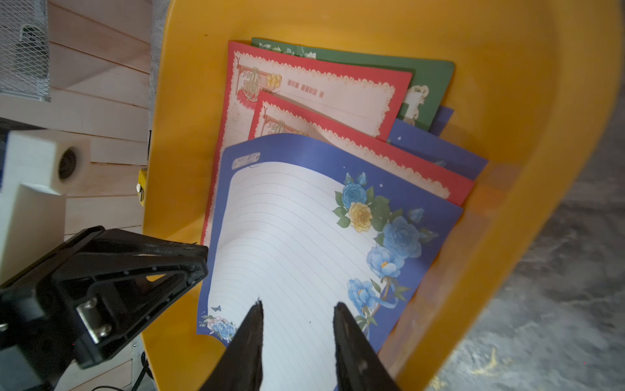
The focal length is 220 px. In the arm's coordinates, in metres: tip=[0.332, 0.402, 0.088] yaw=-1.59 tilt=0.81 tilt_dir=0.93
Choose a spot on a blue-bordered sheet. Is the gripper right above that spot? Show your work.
Blue-bordered sheet: at (297, 237)
Where the gripper would land: (363, 274)
Gap right in the picture ≈ -0.050 m
Gap up in the picture ≈ 0.016 m
Picture right, in the arm's axes = (cos(yaw), sin(yaw)) = (cos(-1.59), sin(-1.59)) = (-0.019, -1.000)
Picture up, in the arm's axes = (-sin(yaw), cos(yaw)) = (1.000, -0.019)
Move = gap right × picture right + gap up × picture up = -0.050 × (-0.019, -1.000) + 0.016 × (1.000, -0.019) = (0.017, 0.050) m
Goal = tip + move = (0.332, 0.402) + (0.017, 0.050) = (0.349, 0.452) m
Length of the move = √(0.017² + 0.050²) = 0.053 m
Lined up (within 0.02 m)? 0.053 ≥ 0.02, so no
